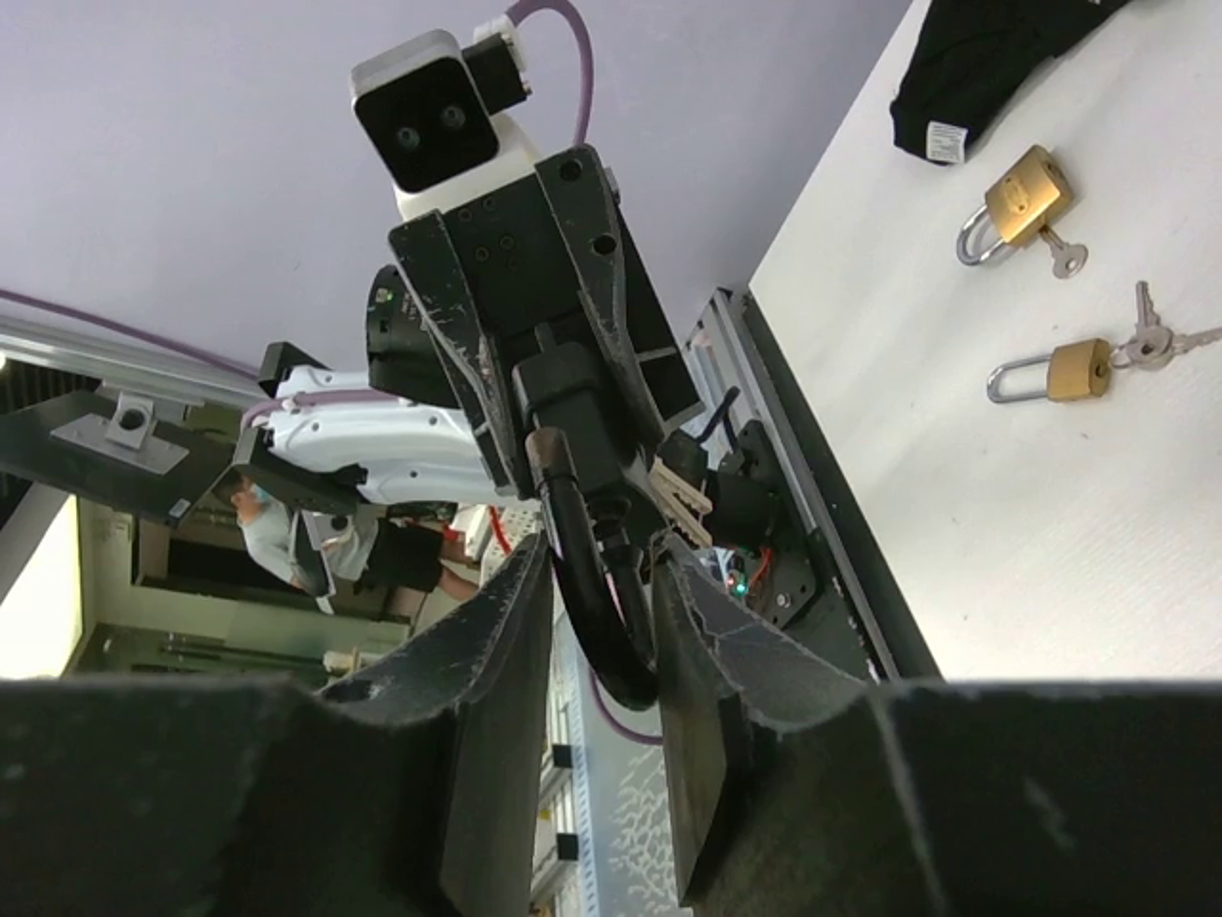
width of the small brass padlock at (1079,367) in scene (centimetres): 2.6
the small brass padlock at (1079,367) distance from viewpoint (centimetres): 37.6
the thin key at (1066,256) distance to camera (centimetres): 41.4
